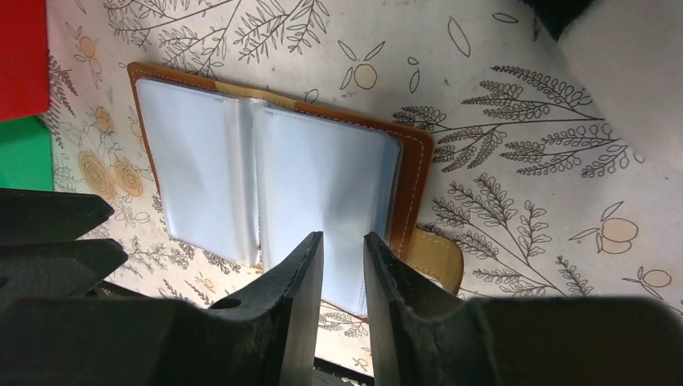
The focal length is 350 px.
From this vantage point, how far off is the spot at 209,280?
Options: 91.9cm | 47.2cm | 24.3cm | 12.5cm

24.3cm

What is the distance between the spot at 209,280 and the spot at 117,227, measured point to point?
Options: 9.8cm | 2.1cm | 21.2cm | 4.5cm

9.8cm

The spot at 115,87 is how far from the camera?
Options: 20.0cm | 11.9cm

20.0cm

What's the distance to the spot at 400,217 from the camera position?
Options: 14.2cm | 31.1cm

14.2cm

What's the distance to the spot at 117,227 from the camera position?
Options: 27.4cm | 59.8cm

27.4cm

Estimate the distance from the camera to the spot at 400,235.
Options: 27.5cm | 4.0cm | 7.7cm | 14.5cm

14.5cm

